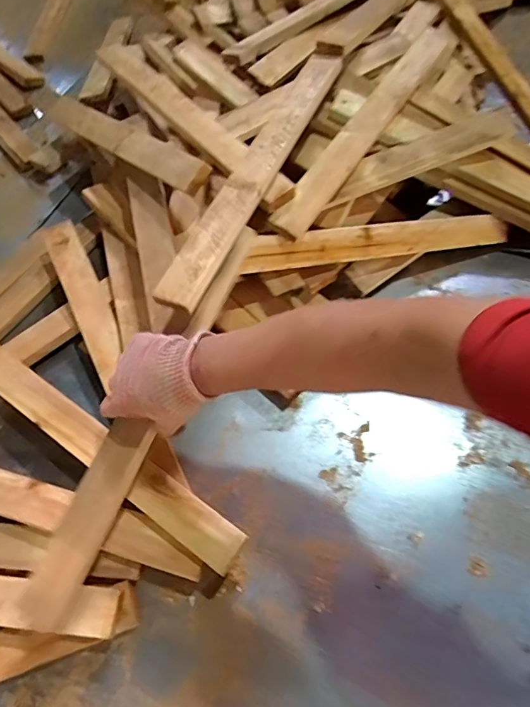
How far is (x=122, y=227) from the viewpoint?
78.7 cm

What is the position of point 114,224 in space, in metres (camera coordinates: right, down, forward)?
(-0.258, -0.222, 0.796)

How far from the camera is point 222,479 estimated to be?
63.6 cm

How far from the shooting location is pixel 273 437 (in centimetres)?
66.9

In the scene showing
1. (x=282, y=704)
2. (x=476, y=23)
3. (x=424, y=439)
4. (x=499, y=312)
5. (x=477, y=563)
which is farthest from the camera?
(x=476, y=23)

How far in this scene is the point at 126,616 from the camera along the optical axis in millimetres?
552

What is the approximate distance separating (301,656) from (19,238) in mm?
821

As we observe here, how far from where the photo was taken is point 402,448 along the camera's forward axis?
655 mm

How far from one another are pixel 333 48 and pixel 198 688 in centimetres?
92.9

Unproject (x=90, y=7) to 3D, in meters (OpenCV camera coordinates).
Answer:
(-0.531, -1.051, 1.378)

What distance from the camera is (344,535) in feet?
1.968

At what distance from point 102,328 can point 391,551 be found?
511 millimetres

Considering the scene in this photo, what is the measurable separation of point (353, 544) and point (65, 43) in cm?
159.7

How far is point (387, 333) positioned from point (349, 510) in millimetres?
342

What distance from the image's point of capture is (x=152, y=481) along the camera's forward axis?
1.927ft

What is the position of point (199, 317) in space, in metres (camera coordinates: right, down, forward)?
(-0.080, -0.045, 0.569)

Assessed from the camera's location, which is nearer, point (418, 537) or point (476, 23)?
point (418, 537)

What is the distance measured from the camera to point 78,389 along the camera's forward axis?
717mm

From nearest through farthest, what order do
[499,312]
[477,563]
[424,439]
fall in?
[499,312] < [477,563] < [424,439]

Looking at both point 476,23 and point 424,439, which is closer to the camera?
point 424,439

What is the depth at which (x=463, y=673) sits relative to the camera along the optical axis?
0.536m

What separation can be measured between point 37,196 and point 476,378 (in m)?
0.921

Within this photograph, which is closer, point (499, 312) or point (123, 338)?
point (499, 312)
